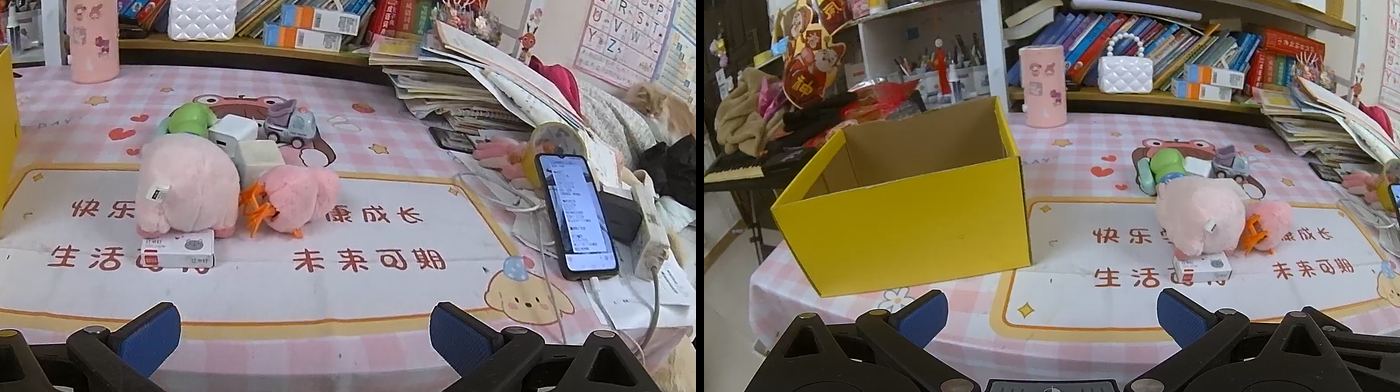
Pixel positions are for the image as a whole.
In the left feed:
Q: Which is at a greater distance from the camera, the toy truck at pixel (293, 127) or the small white carton at pixel (182, 250)? Answer in a sentence.
A: My answer is the toy truck.
Q: Which has more distance from the camera: the large pink plush at pixel (187, 186) or the lit phone at pixel (574, 211)? Answer in a sentence.
A: The lit phone is farther.
